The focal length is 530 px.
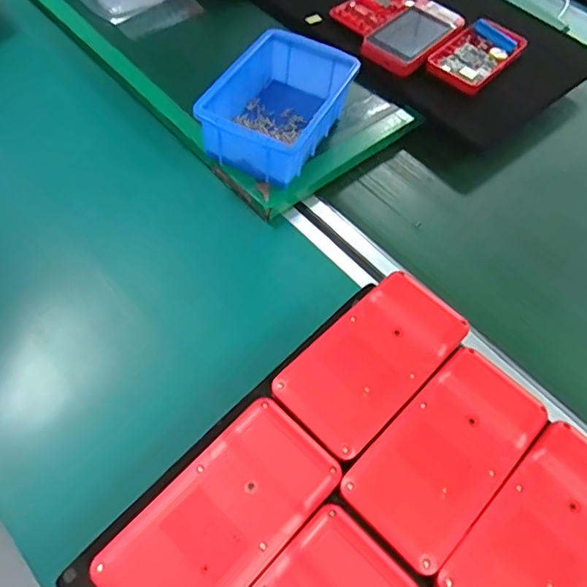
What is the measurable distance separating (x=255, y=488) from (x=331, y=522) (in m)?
0.04

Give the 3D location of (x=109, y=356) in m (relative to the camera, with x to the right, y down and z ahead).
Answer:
(-0.370, 0.127, 1.060)

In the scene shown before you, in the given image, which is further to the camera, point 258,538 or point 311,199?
point 311,199

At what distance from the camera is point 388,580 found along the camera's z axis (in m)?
0.25

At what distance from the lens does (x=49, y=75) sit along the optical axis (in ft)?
2.05

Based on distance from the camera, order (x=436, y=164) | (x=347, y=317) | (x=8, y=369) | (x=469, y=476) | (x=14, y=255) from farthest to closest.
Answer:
(x=8, y=369), (x=14, y=255), (x=436, y=164), (x=347, y=317), (x=469, y=476)

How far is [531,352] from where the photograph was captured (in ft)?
1.82

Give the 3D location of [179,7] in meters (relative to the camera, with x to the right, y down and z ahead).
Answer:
(-0.131, -0.329, 0.606)

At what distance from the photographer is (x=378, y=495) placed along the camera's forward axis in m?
0.27

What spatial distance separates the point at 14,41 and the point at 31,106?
75mm

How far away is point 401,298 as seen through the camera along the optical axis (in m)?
0.34

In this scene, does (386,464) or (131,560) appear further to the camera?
(386,464)

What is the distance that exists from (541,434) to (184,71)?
0.58 m

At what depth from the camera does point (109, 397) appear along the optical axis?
109.0cm

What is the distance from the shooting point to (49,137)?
2.309ft

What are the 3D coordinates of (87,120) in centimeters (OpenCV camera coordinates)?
(-27.9, -23.5, 71.5)

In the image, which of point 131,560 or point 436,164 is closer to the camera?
point 131,560

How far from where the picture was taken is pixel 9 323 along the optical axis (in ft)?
3.03

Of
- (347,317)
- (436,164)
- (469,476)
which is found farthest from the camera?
(436,164)

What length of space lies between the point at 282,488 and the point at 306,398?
50 mm

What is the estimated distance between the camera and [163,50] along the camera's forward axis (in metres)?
0.62

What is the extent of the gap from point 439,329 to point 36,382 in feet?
3.00

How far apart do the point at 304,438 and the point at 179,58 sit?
0.53 m
